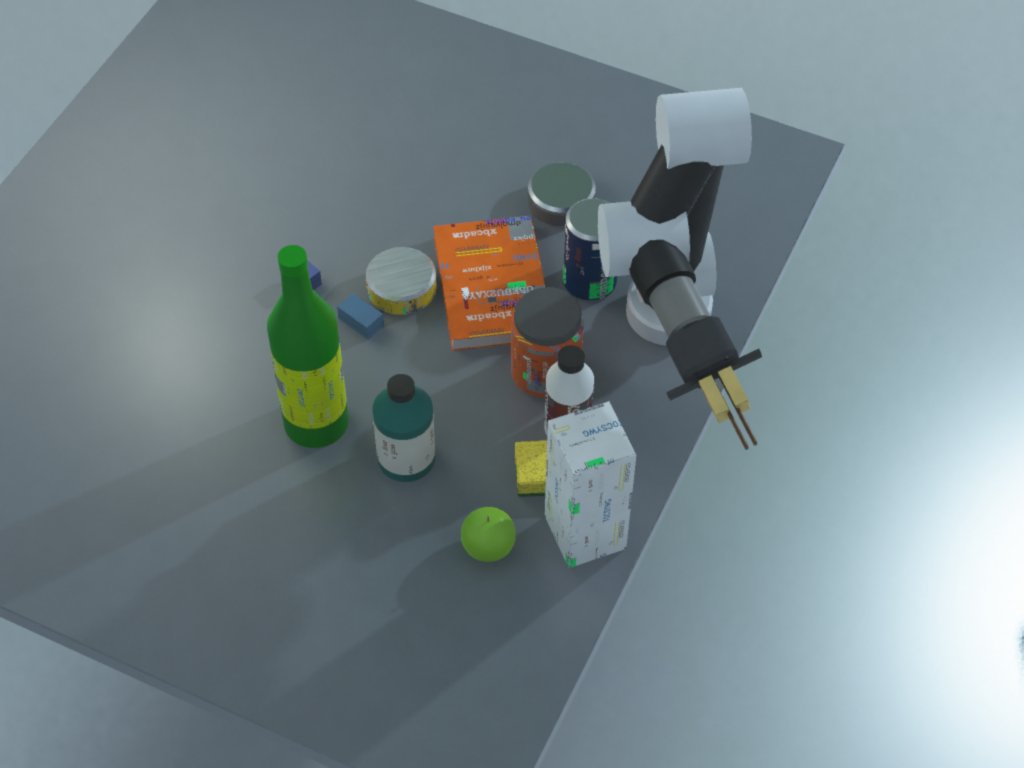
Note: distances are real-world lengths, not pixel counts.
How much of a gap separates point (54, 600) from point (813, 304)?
4.804 ft

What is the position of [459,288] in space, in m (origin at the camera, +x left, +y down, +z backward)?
(0.064, -0.116, -2.214)

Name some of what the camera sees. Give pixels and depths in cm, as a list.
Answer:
- jar (542, 335): 205.6 cm
- bottle (404, 430): 199.6 cm

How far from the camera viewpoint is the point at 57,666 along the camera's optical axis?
2.608 meters

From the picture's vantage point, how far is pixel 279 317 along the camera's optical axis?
6.371 ft

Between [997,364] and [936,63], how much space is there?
0.680 metres

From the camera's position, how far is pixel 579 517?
193.1 centimetres

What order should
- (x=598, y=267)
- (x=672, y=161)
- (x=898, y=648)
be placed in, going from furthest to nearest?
(x=898, y=648)
(x=598, y=267)
(x=672, y=161)

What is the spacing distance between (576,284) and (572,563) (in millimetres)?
377

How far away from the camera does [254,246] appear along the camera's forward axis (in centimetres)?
228.0

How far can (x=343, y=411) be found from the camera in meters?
2.086

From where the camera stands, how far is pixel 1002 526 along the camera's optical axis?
2751 millimetres

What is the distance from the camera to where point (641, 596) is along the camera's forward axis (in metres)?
2.678

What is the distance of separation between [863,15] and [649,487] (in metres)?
1.625

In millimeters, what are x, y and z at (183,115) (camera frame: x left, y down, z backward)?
(434, -355, -2410)

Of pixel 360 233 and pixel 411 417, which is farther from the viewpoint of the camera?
pixel 360 233

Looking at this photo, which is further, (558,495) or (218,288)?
(218,288)

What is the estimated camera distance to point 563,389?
6.641ft
